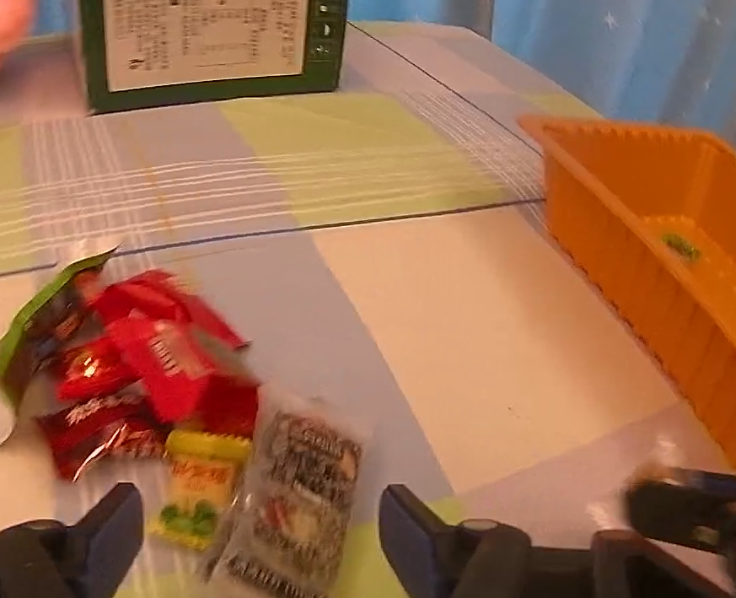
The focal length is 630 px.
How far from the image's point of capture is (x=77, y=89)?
0.454m

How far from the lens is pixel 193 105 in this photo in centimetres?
45.2

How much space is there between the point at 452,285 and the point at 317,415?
14.2cm

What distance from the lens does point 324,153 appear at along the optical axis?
0.418 metres

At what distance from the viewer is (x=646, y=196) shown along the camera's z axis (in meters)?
0.433

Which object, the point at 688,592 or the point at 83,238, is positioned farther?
the point at 83,238

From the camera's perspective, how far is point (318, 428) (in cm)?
21.5

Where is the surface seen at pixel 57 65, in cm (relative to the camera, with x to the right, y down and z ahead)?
(-26.9, -21.7, 49.0)

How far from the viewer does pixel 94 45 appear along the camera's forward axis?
392mm

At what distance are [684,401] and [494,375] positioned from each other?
0.367ft

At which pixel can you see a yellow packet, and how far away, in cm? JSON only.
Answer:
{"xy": [196, 495], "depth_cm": 20.1}

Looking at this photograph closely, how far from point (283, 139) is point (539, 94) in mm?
312

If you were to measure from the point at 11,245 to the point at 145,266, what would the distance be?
0.078 m

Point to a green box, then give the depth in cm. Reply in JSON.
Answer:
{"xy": [212, 19], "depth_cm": 42.3}

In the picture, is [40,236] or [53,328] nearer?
[53,328]

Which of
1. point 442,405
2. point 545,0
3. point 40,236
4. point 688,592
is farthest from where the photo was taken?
point 545,0

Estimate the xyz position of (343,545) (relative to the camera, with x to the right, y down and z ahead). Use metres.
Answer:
(-0.007, 0.087, 0.211)

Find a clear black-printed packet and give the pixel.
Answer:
(292, 510)

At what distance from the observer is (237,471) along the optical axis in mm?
216

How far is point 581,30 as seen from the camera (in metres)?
0.845
